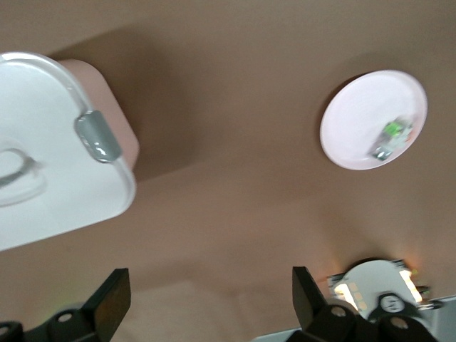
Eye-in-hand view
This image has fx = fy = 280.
1. The box @ (42, 163): does the gripper go up or down in its camera picture to point straight at it? Tell me briefly.
Up, in its own frame.
2. What's the remaining forward stroke to the box @ (42, 163)? (Unit: cm) Roughly is fine. Tell me briefly.
It's 20 centimeters.
3. The box @ (42, 163), left or right of the fingertips, and how much? (Unit: cm) Roughly is fine. Tell me briefly.
From here, 23 centimeters to the left.
